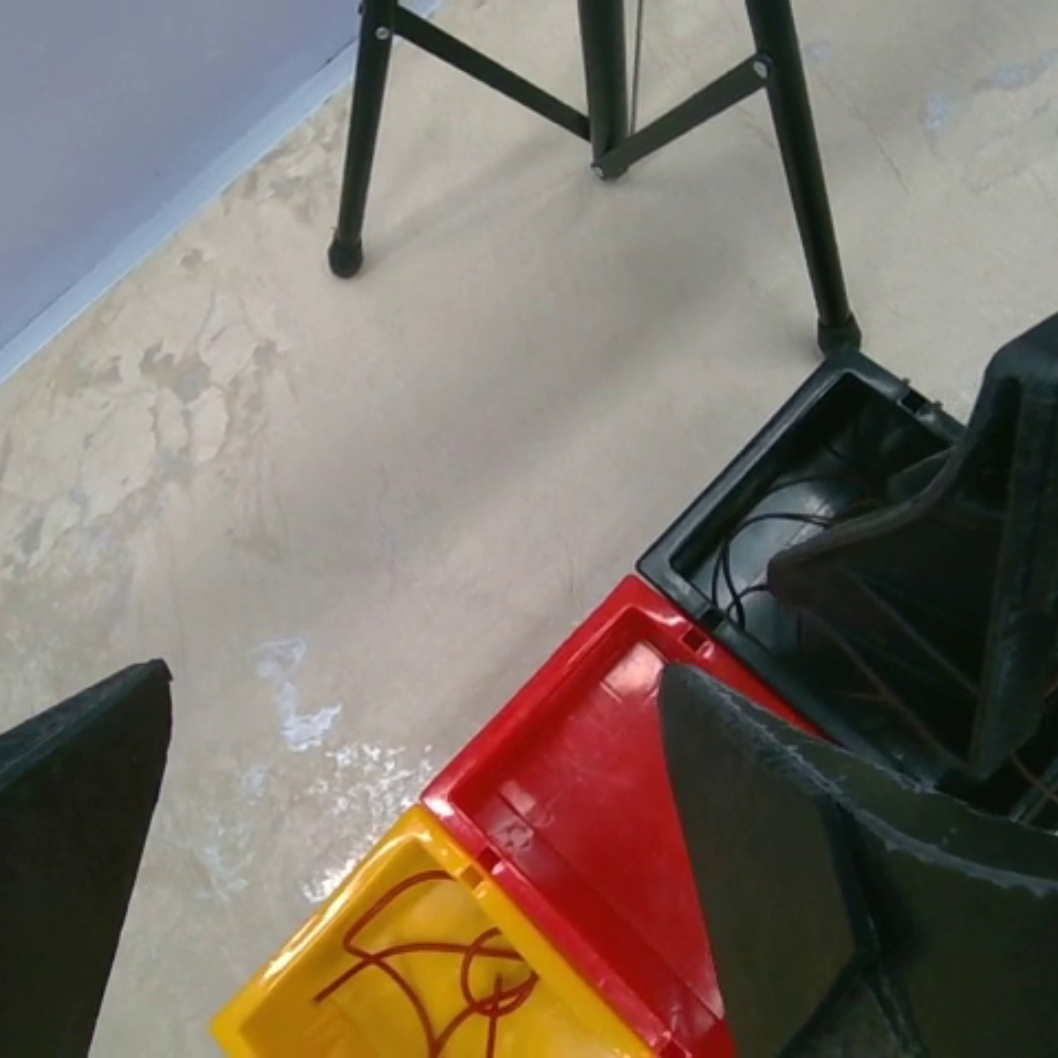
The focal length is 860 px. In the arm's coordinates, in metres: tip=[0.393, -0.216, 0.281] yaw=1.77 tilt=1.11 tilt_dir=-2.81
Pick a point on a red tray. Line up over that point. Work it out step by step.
Red tray: at (556, 799)
Going straight down, the gripper lands at: (574, 728)
Error right in the image ≈ -0.009 m
Error up in the image ≈ -0.031 m
Image right, in the arm's axes = (cos(yaw), sin(yaw)) = (cos(1.77), sin(1.77)) = (-0.198, 0.980)
Image up, in the arm's axes = (-sin(yaw), cos(yaw)) = (-0.980, -0.198)
Move = error right * image right + error up * image up = -0.009 * (-0.198, 0.980) + (-0.031) * (-0.980, -0.198) = (0.032, -0.003) m
New position = tip + move = (0.393, -0.216) + (0.032, -0.003) = (0.425, -0.219) m
Distance to move = sqrt(0.032^2 + (-0.003)^2) = 0.032 m
Lined up before the move (within 0.02 m)? 0.032 >= 0.02, so no
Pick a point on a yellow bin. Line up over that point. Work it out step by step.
Yellow bin: at (417, 959)
Going straight down, the gripper lands at: (574, 728)
Error right in the image ≈ -0.074 m
Error up in the image ≈ -0.102 m
Image right, in the arm's axes = (cos(yaw), sin(yaw)) = (cos(1.77), sin(1.77)) = (-0.198, 0.980)
Image up, in the arm's axes = (-sin(yaw), cos(yaw)) = (-0.980, -0.198)
Move = error right * image right + error up * image up = -0.074 * (-0.198, 0.980) + (-0.102) * (-0.980, -0.198) = (0.115, -0.052) m
New position = tip + move = (0.393, -0.216) + (0.115, -0.052) = (0.508, -0.268) m
Distance to move = sqrt(0.115^2 + (-0.052)^2) = 0.126 m
Lined up before the move (within 0.02 m)? 0.126 >= 0.02, so no
